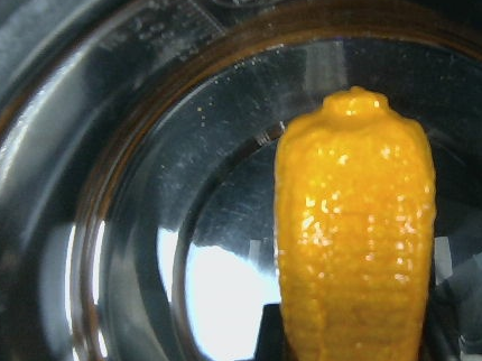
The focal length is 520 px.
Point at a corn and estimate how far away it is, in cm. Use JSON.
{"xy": [354, 207], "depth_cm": 13.0}
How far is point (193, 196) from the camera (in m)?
0.201
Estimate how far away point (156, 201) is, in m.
0.193
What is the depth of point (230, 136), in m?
0.198
